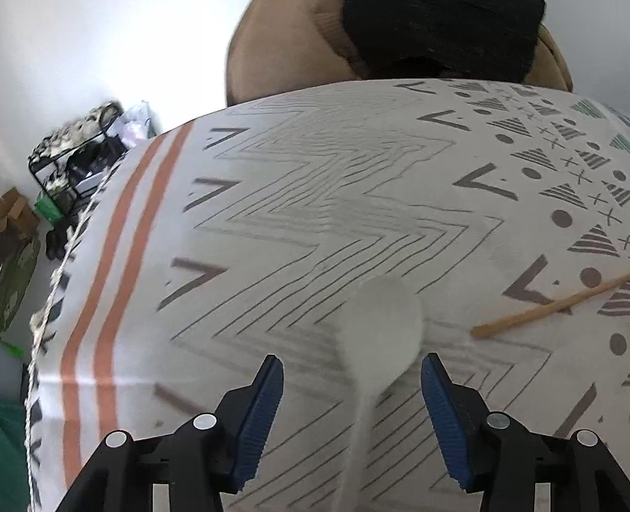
- The white plastic spoon seen at (x=377, y=364) is how far from the camera? Answer in a sentence.
- From where the picture was taken, the white plastic spoon seen at (x=377, y=364) is about 13.2 cm away.
- Would you say the spot at pixel (x=276, y=395) or the spot at pixel (x=263, y=251) is farther from the camera? Answer in a sentence.
- Seen from the camera, of the spot at pixel (x=276, y=395) and the spot at pixel (x=263, y=251) the further one is the spot at pixel (x=263, y=251).
- What distance is the single wooden chopstick seen at (x=567, y=302) from the camera at? Answer in a sentence.
- By my estimate, the single wooden chopstick seen at (x=567, y=302) is 13.5 cm from the camera.
- What's the range from the camera to the spot at pixel (x=407, y=290)? Answer in a sentence.
- The range from the camera to the spot at pixel (x=407, y=290) is 15.1 cm.
- What's the distance from my viewpoint to the spot at pixel (x=557, y=153)? Answer in a sentence.
- The depth of the spot at pixel (x=557, y=153) is 21.3 cm.
